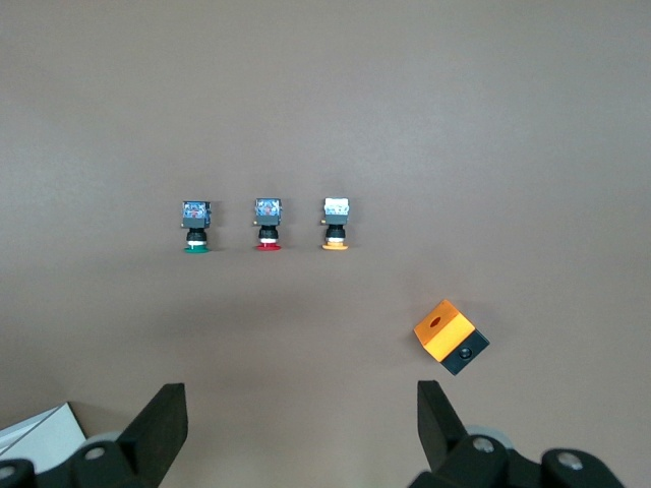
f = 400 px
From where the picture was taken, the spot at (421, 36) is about 56.6 cm away.
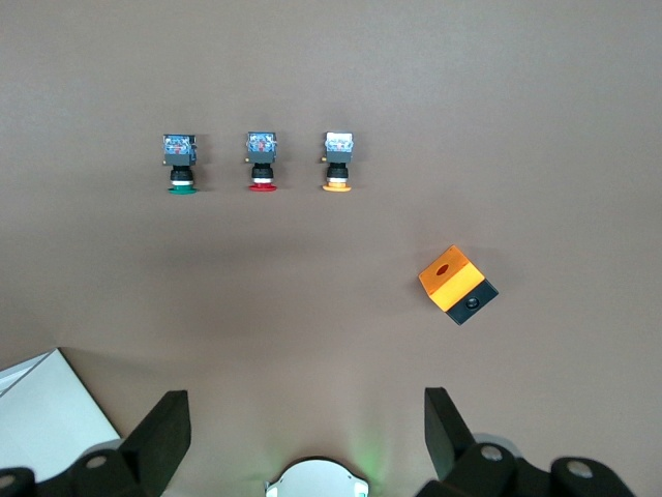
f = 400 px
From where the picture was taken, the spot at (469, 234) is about 58.8 cm away.
